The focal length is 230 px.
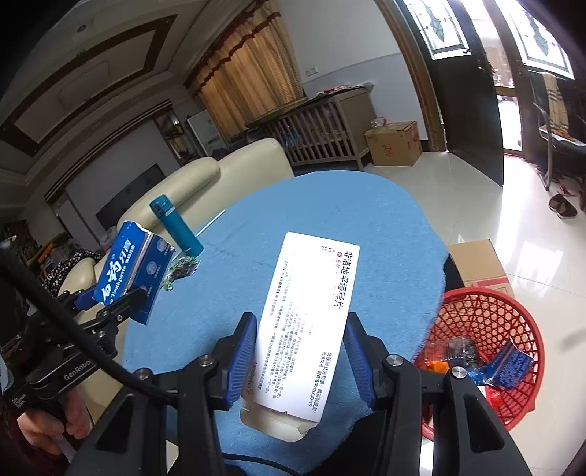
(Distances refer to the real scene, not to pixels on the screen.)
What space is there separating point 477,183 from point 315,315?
6.287ft

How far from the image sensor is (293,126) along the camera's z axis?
2.140 meters

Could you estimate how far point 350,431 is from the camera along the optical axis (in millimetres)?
217

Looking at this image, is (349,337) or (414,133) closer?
(349,337)

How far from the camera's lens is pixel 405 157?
1817mm

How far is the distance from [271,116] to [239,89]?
60.42 inches

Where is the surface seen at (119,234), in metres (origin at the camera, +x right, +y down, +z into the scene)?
(-0.173, -0.023, 0.169)

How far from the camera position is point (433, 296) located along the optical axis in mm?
263

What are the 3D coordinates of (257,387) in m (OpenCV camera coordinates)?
(-0.020, 0.066, 0.100)

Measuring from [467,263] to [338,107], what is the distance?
181.6 centimetres

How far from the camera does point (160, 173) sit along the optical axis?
3597 mm

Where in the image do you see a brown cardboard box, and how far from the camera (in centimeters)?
(479, 263), 41.3 centimeters

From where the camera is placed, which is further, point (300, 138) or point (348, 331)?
point (300, 138)

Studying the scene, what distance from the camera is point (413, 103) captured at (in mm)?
1663

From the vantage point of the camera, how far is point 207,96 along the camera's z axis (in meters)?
3.332

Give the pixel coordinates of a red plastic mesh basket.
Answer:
(487, 329)

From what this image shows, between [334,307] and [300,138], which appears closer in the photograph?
[334,307]

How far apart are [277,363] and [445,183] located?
1904mm

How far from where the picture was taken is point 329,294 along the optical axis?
0.115 m
